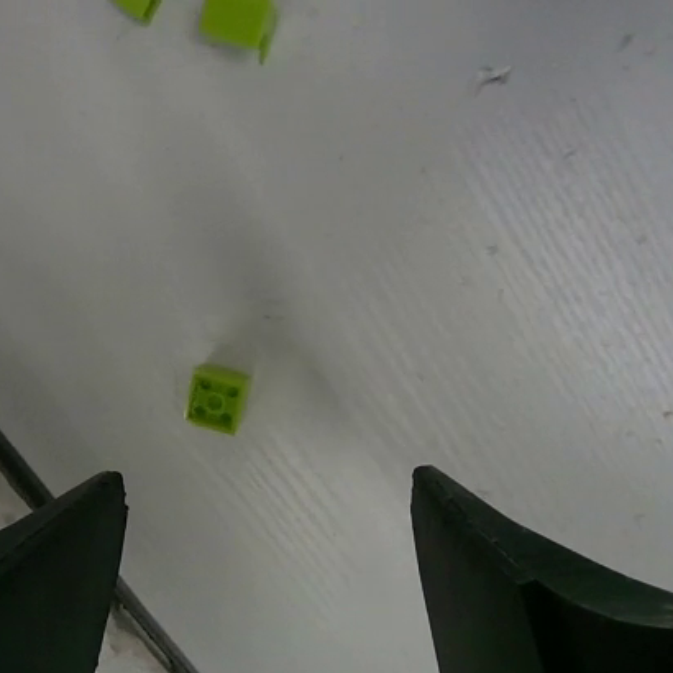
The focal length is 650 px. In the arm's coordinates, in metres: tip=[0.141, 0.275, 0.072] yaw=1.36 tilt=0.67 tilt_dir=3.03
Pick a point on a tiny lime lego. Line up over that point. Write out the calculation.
Tiny lime lego: pixel (219, 389)
Where the gripper would land: (286, 425)
Offset right in the image ≈ -0.018 m
Offset up in the image ≈ 0.013 m
Image right, in the arm's axes = (cos(yaw), sin(yaw)) = (cos(1.36), sin(1.36)) = (0.209, 0.978)
Image up, in the arm's axes = (-sin(yaw), cos(yaw)) = (-0.978, 0.209)
Move = offset right × image right + offset up × image up = -0.018 × (0.209, 0.978) + 0.013 × (-0.978, 0.209) = (-0.016, -0.015) m
New position = tip + move = (0.141, 0.275) + (-0.016, -0.015) = (0.125, 0.260) m
Distance to move = √((-0.016)² + (-0.015)²) = 0.022 m
Lined up to begin with (within 0.02 m)? 0.022 ≥ 0.02, so no
